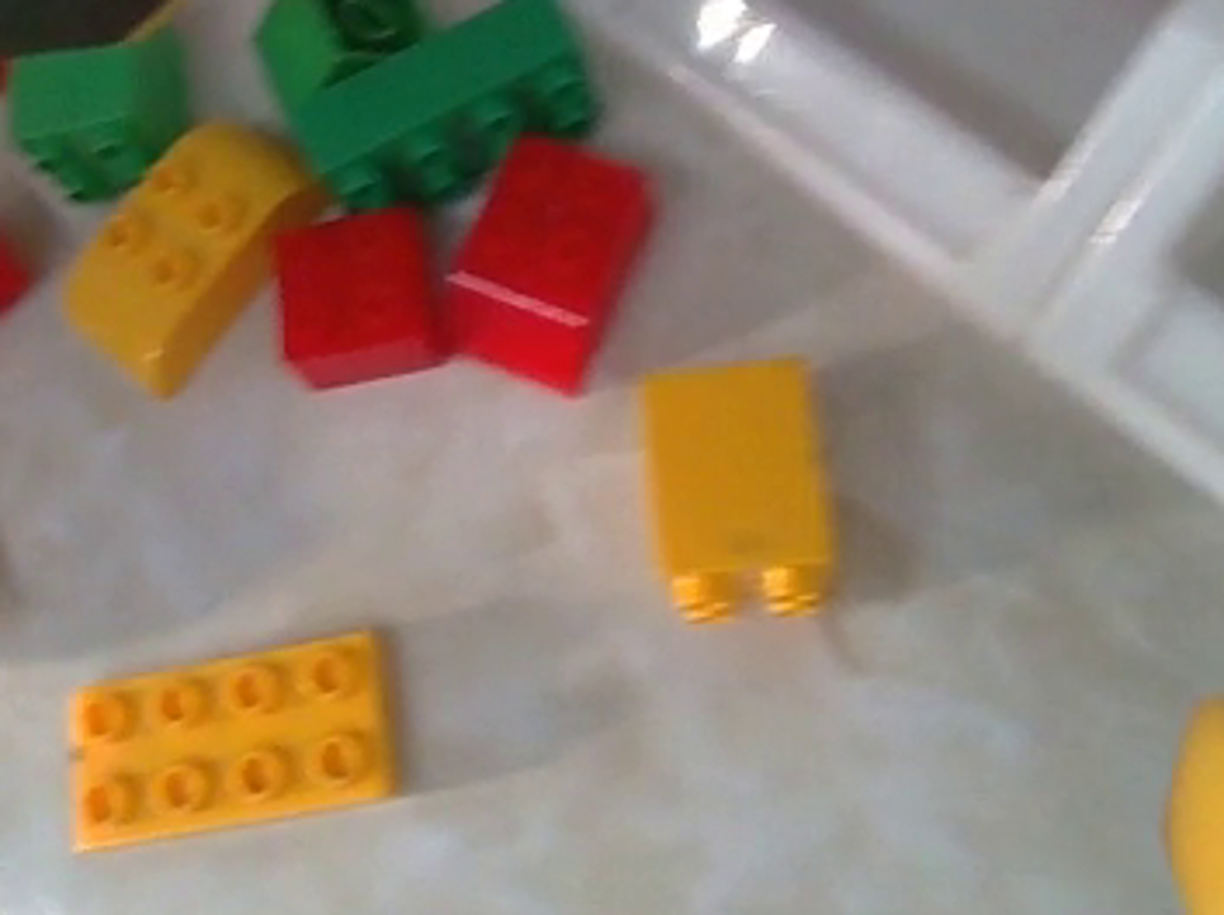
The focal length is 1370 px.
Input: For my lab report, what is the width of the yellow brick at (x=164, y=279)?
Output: 37 mm wide.
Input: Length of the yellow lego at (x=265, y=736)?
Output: Looks like 64 mm.
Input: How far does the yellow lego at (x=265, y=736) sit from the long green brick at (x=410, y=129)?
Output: 126 mm
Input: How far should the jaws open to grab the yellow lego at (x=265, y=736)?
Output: It's about 31 mm across.
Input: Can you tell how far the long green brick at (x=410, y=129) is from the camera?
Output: It's 291 mm away.
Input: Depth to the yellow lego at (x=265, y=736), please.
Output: 267 mm from the camera.
